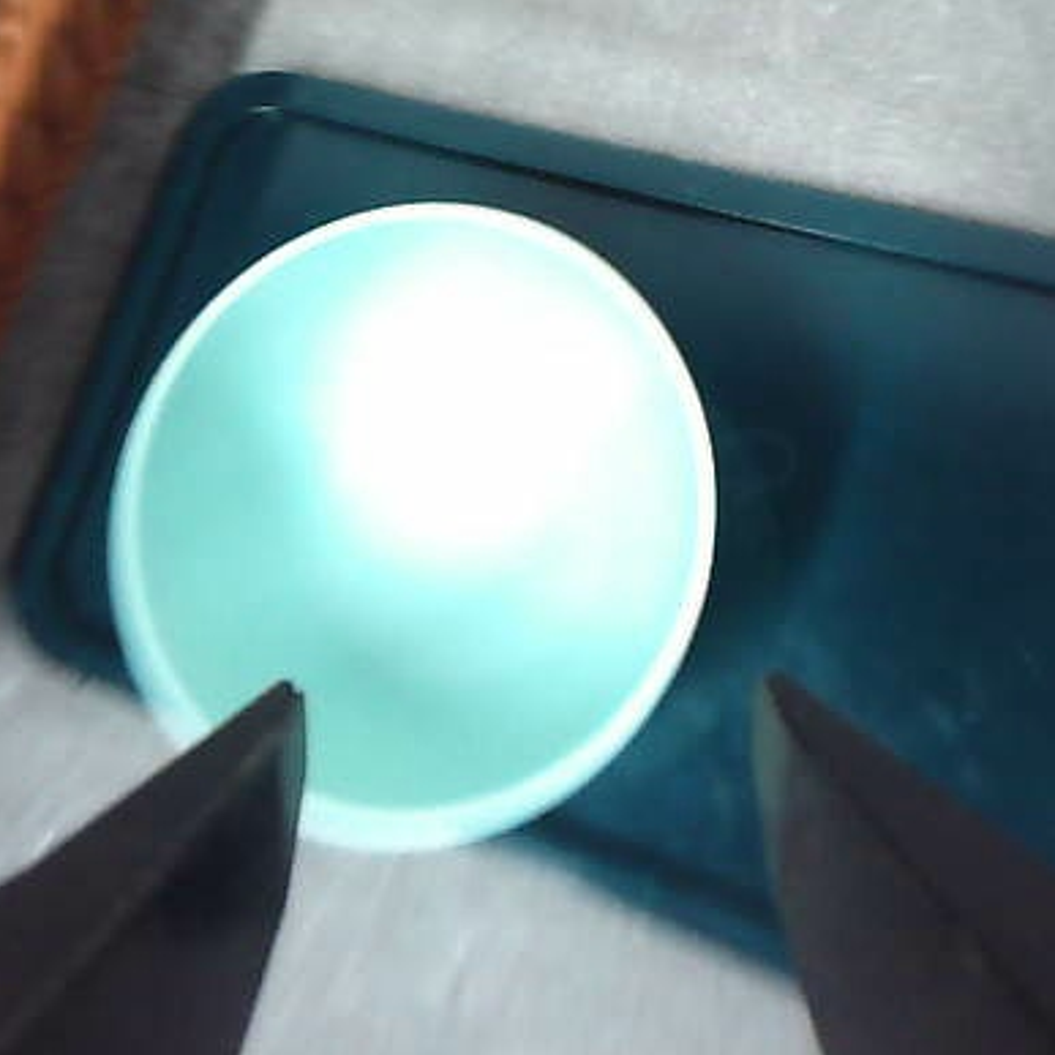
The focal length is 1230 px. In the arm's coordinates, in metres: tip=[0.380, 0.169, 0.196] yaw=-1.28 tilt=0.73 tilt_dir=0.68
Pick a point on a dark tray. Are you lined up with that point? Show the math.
Dark tray: pixel (988, 434)
Where the gripper would land, going straight down: (753, 760)
Offset right in the image ≈ 0.054 m
Offset up in the image ≈ 0.067 m
Image right, in the arm's axes = (cos(yaw), sin(yaw)) = (cos(-1.28), sin(-1.28)) = (0.287, -0.958)
Image up, in the arm's axes = (-sin(yaw), cos(yaw)) = (0.958, 0.287)
Move = offset right × image right + offset up × image up = 0.054 × (0.287, -0.958) + 0.067 × (0.958, 0.287) = (0.080, -0.033) m
New position = tip + move = (0.380, 0.169) + (0.080, -0.033) = (0.460, 0.136) m
Distance to move = √(0.080² + (-0.033)²) = 0.087 m
Lined up (within 0.02 m)? 0.087 ≥ 0.02, so no
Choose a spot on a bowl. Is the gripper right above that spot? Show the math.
Bowl: pixel (413, 481)
Where the gripper would land, going straight down: (753, 760)
Offset right in the image ≈ -0.077 m
Offset up in the image ≈ 0.065 m
Image right, in the arm's axes = (cos(yaw), sin(yaw)) = (cos(-1.28), sin(-1.28)) = (0.287, -0.958)
Image up, in the arm's axes = (-sin(yaw), cos(yaw)) = (0.958, 0.287)
Move = offset right × image right + offset up × image up = -0.077 × (0.287, -0.958) + 0.065 × (0.958, 0.287) = (0.040, 0.092) m
New position = tip + move = (0.380, 0.169) + (0.040, 0.092) = (0.420, 0.261) m
Distance to move = √(0.040² + 0.092²) = 0.100 m
Lined up (within 0.02 m)? 0.100 ≥ 0.02, so no
